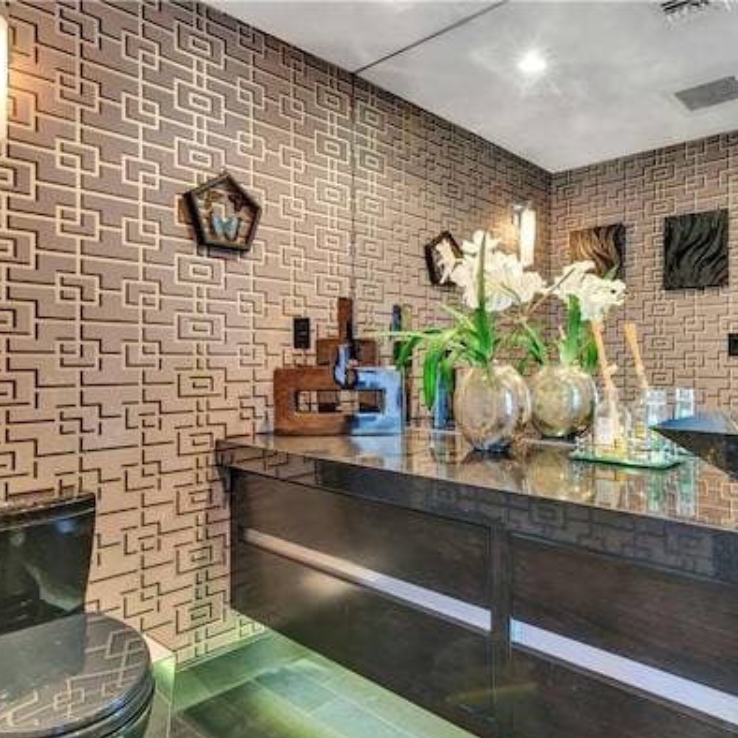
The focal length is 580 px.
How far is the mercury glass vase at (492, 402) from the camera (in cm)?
156.9
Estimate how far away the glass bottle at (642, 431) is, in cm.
143.2
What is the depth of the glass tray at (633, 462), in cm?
140.1
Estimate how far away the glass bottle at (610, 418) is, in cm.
147.9
